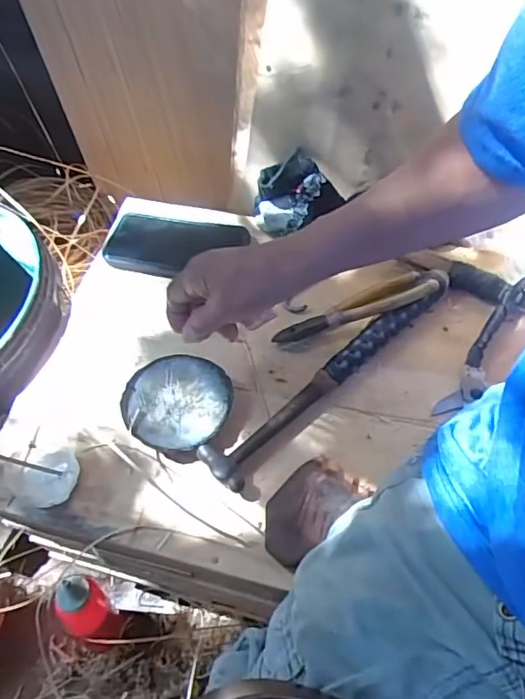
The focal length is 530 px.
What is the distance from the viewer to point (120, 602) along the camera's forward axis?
71.7 centimetres

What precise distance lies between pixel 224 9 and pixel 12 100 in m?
0.464

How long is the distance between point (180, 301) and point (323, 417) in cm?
17.0

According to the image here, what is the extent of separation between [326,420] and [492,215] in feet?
0.742

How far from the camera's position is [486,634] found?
0.290 m

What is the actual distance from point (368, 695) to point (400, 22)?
1.888 feet

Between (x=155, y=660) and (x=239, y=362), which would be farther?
(x=155, y=660)

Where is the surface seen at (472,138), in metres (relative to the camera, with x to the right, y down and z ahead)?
(0.128, -0.129, 0.318)

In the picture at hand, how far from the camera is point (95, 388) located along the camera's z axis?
1.685ft

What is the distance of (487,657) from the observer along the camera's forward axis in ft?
0.933

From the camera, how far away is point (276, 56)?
553 millimetres

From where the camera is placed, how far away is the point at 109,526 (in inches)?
17.88

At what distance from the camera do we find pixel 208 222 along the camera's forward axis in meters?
0.606

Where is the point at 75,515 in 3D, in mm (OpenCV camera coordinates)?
(-160, 143, 457)

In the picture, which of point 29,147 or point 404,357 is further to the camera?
point 29,147

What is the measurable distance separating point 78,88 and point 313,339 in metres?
0.511

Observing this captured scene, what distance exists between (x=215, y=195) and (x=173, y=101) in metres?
0.173

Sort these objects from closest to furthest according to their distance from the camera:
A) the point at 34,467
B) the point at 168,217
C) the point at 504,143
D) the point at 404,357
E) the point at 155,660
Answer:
1. the point at 504,143
2. the point at 34,467
3. the point at 404,357
4. the point at 168,217
5. the point at 155,660

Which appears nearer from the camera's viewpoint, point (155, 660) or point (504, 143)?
point (504, 143)

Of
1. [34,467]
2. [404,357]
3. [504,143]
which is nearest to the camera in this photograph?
[504,143]

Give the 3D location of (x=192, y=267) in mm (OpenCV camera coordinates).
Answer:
(-56, -66, 421)

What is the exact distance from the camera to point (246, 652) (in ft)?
1.285

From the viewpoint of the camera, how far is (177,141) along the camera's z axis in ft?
2.614
